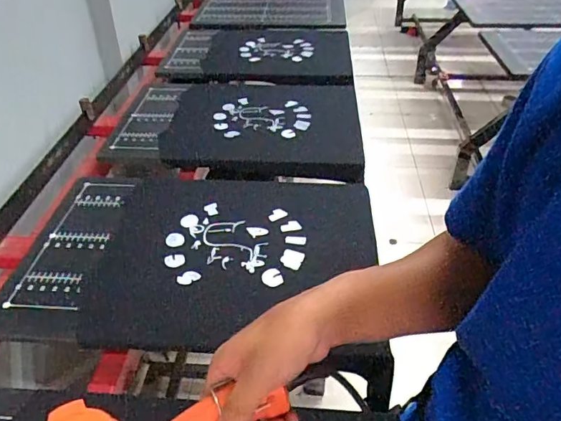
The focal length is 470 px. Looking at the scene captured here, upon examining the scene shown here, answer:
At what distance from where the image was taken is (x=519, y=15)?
235.8 cm

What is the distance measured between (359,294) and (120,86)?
110.6cm

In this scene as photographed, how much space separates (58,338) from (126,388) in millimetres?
126

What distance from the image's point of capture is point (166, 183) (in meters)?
0.981

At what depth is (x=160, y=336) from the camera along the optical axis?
0.733 m

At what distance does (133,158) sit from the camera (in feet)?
3.716

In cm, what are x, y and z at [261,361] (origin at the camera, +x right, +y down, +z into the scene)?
(-1.4, 11.1, 35.1)

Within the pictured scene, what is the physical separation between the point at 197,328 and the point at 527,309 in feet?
1.595

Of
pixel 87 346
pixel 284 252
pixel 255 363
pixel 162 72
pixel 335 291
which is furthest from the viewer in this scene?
pixel 162 72

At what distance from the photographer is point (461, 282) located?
1.416 feet

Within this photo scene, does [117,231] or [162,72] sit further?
[162,72]

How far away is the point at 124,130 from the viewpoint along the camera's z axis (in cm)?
121.4

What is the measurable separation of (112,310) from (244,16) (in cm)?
146.1

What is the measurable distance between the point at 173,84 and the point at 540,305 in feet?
4.071

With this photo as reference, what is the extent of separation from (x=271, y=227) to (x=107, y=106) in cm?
65.4

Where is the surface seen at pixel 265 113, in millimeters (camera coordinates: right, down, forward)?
(-40, -254, 1243)

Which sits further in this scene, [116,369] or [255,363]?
[116,369]

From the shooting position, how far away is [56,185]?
3.556 feet

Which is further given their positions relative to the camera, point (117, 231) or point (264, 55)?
point (264, 55)

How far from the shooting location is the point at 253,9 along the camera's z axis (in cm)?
193.1

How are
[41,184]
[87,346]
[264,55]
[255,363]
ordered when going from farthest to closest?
[264,55], [41,184], [87,346], [255,363]

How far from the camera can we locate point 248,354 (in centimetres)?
35.5

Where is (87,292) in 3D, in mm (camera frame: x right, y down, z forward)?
(-308, 130, 746)
